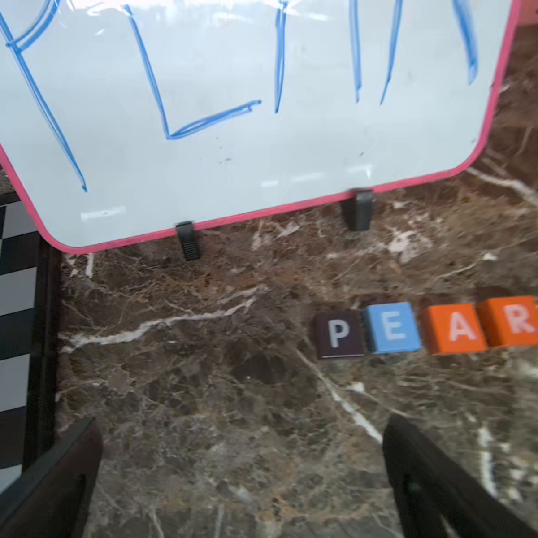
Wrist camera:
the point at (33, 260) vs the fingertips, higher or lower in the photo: higher
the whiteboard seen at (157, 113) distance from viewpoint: 20.0 cm
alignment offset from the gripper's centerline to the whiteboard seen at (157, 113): left 5.5 cm; up 8.0 cm
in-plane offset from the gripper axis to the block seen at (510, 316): right 18.2 cm; down 3.5 cm
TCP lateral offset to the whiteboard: left 5.5 cm
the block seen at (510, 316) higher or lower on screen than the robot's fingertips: higher
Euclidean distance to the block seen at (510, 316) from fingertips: 21.1 cm
